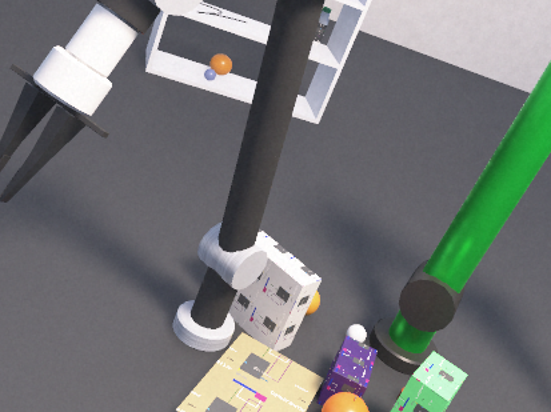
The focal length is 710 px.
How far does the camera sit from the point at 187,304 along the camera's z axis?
1273mm

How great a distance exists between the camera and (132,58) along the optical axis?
2366mm

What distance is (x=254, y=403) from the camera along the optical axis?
114.7 centimetres

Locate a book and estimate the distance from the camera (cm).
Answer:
(251, 402), 114.7 cm

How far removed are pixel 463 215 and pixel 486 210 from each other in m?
0.05

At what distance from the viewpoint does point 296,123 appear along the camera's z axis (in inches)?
94.96

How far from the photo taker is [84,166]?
5.378 feet

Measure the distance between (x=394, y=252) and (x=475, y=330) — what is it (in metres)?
0.30

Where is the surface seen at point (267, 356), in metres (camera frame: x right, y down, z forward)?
(-0.014, 0.267, 1.260)

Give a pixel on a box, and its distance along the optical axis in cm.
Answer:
(348, 370), 120.5 cm

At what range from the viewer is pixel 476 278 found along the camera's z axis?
1883mm

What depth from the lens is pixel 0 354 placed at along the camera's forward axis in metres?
1.07

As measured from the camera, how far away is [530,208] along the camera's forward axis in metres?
2.56

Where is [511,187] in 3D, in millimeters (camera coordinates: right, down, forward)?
(415, -33, 1220)
